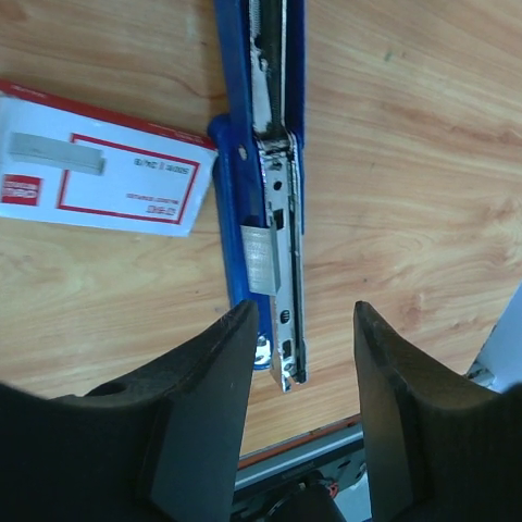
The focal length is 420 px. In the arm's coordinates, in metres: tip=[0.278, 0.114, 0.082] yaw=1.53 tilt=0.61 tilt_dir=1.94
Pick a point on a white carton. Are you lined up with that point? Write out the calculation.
White carton: at (71, 162)
Where the gripper would land if lowered straight down: (253, 255)
Gap right in the image ≈ -0.052 m
Gap up in the image ≈ 0.049 m
Image right, in the arm's axes = (cos(yaw), sin(yaw)) = (cos(1.53), sin(1.53)) = (0.041, 0.999)
Image up, in the arm's axes = (-sin(yaw), cos(yaw)) = (-0.999, 0.041)
Move = gap right · image right + gap up · image up = -0.052 · (0.041, 0.999) + 0.049 · (-0.999, 0.041) = (-0.051, -0.050) m
Target = tip + move = (0.278, 0.114) + (-0.051, -0.050) = (0.227, 0.064) m
Distance to move = √((-0.051)² + (-0.050)²) = 0.071 m
Lined up (within 0.02 m)? 0.071 ≥ 0.02, so no
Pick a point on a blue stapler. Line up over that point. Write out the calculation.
Blue stapler: at (259, 138)
Where the gripper would land if lowered straight down: (253, 255)
Gap right in the image ≈ 0.008 m
Gap up in the image ≈ 0.048 m
Image right, in the arm's axes = (cos(yaw), sin(yaw)) = (cos(1.53), sin(1.53)) = (0.041, 0.999)
Image up, in the arm's axes = (-sin(yaw), cos(yaw)) = (-0.999, 0.041)
Move = gap right · image right + gap up · image up = 0.008 · (0.041, 0.999) + 0.048 · (-0.999, 0.041) = (-0.048, 0.010) m
Target = tip + move = (0.278, 0.114) + (-0.048, 0.010) = (0.230, 0.124) m
Distance to move = √((-0.048)² + 0.010²) = 0.049 m
Already lined up (within 0.02 m)? 0.049 ≥ 0.02, so no
